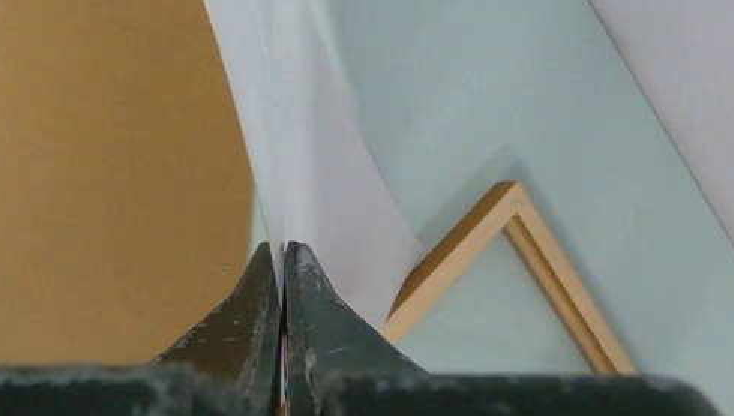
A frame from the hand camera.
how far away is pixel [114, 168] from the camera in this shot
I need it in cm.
32.9 centimetres.
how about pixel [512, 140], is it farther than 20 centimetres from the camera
Yes.
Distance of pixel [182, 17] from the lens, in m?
0.349 metres.
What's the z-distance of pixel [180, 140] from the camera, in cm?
34.8 centimetres.
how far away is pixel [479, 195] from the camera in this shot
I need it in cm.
46.1 centimetres.
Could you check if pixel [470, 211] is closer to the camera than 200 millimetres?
No.
